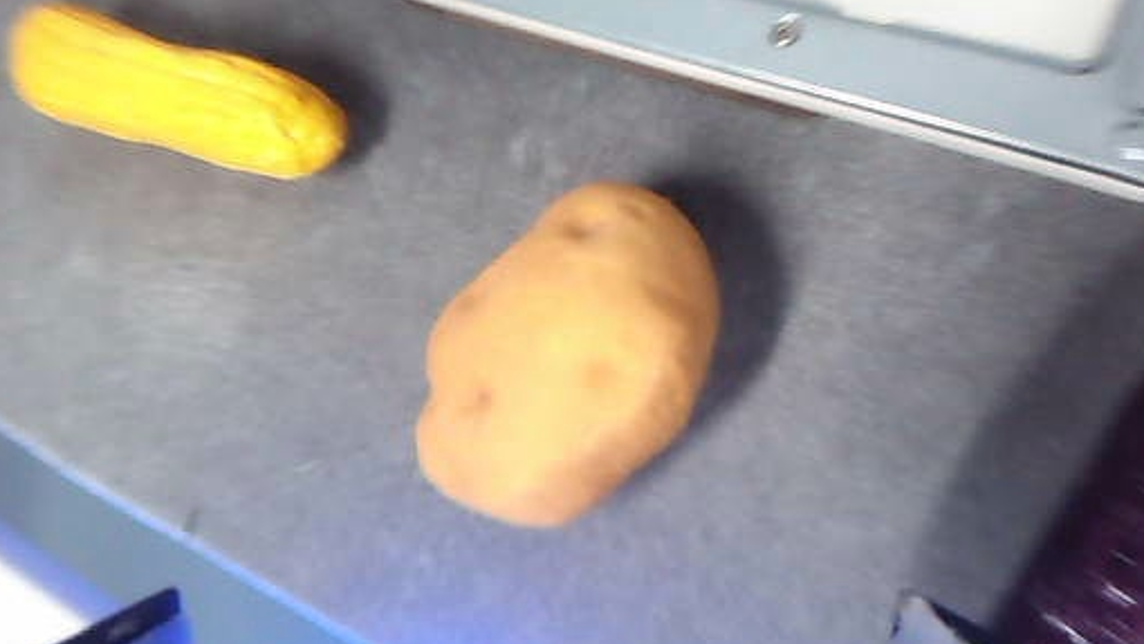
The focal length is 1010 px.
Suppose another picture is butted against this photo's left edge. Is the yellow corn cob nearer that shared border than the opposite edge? yes
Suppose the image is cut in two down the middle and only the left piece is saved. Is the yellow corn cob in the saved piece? yes
